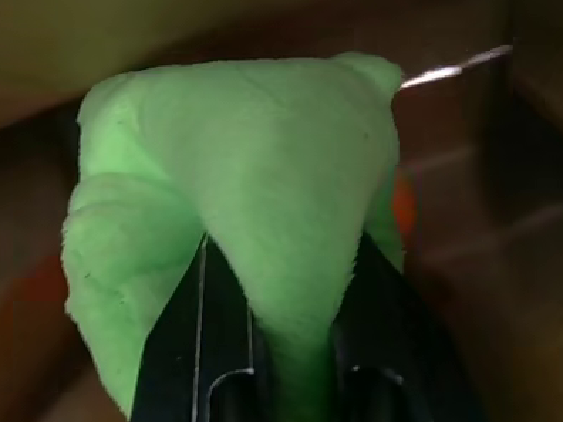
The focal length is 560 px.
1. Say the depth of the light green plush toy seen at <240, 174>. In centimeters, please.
6.5 cm.
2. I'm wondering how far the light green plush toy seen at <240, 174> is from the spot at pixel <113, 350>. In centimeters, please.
4.4 cm.
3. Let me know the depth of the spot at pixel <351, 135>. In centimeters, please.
7.3 cm.
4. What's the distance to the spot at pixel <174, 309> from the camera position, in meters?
0.065 m.
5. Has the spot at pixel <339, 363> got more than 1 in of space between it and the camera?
Yes.
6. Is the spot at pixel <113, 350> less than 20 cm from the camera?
Yes.
